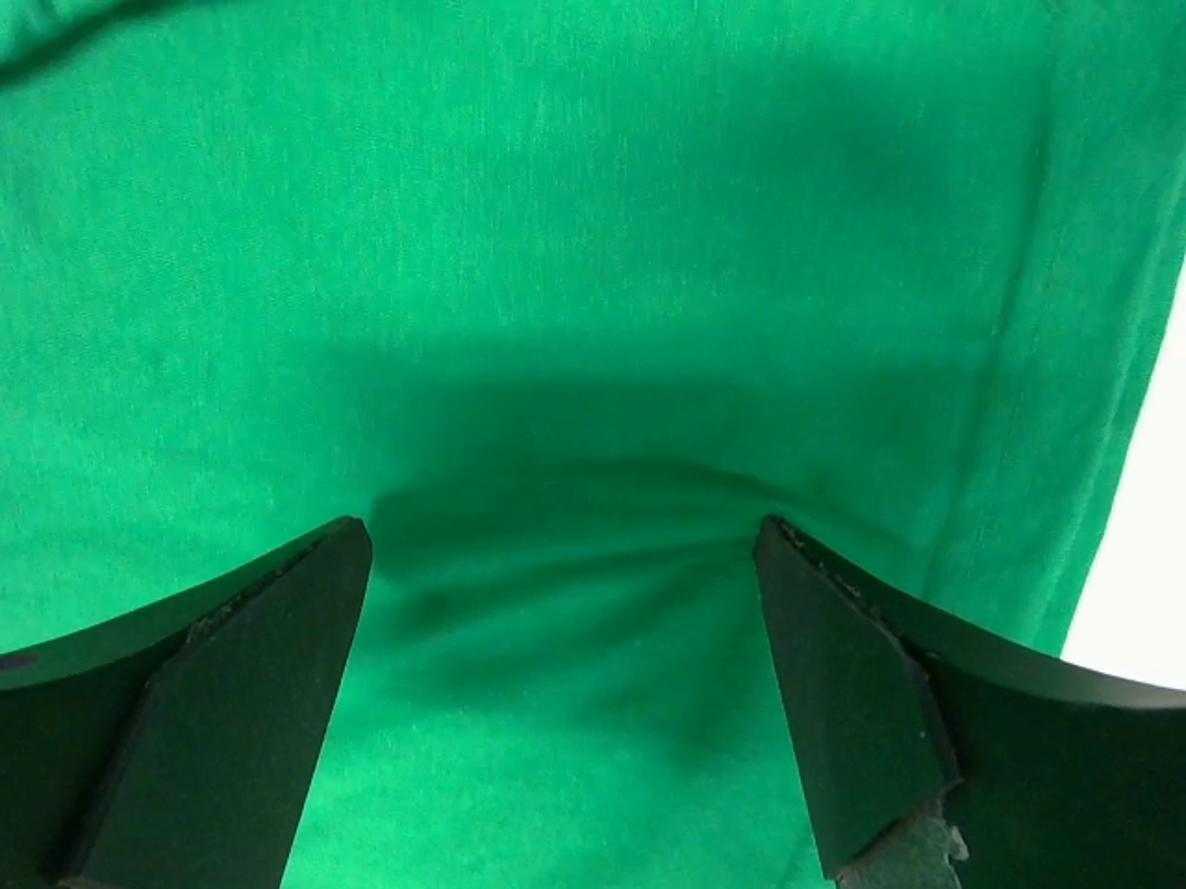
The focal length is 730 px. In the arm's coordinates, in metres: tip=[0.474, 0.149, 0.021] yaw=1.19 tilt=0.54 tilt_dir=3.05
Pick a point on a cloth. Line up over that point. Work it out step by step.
Cloth: pixel (556, 223)
Spot straight below the gripper: (566, 529)
Gap right in the image ≈ -0.001 m
Gap up in the image ≈ 0.061 m
Image right, in the arm's axes = (cos(yaw), sin(yaw)) = (cos(1.19), sin(1.19)) = (0.372, 0.928)
Image up, in the arm's axes = (-sin(yaw), cos(yaw)) = (-0.928, 0.372)
Move = gap right × image right + gap up × image up = -0.001 × (0.372, 0.928) + 0.061 × (-0.928, 0.372) = (-0.057, 0.022) m
Target = tip + move = (0.474, 0.149) + (-0.057, 0.022) = (0.417, 0.171) m
Length of the move = √((-0.057)² + 0.022²) = 0.061 m
Lined up already (within 0.02 m)? 0.061 ≥ 0.02, so no
